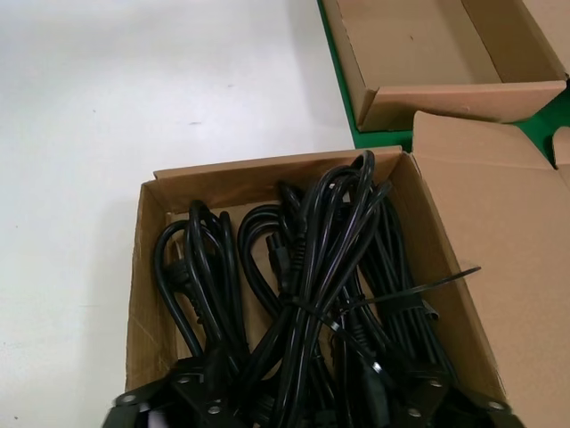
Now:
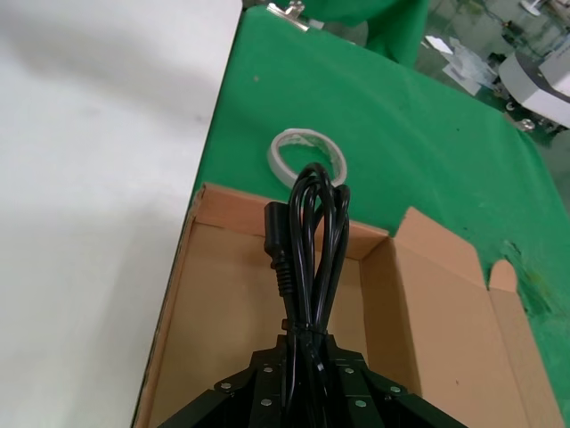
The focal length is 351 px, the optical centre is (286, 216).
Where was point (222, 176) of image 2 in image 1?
out of view
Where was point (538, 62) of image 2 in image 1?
out of view
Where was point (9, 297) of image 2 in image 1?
[237, 30]
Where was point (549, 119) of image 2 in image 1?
out of view
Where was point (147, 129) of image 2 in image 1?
out of view
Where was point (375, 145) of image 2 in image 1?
out of view
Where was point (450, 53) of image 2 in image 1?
out of view
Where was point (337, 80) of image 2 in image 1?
out of view
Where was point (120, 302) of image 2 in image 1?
[297, 23]
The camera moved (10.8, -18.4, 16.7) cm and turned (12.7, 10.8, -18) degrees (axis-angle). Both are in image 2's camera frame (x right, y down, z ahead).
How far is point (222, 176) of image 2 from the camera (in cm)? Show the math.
Match in image 1: out of view, so can't triangulate
Depth by eye ~ 35.1 cm
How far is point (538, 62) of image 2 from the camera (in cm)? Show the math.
Match in image 1: out of view, so can't triangulate
Depth by eye ~ 265.3 cm
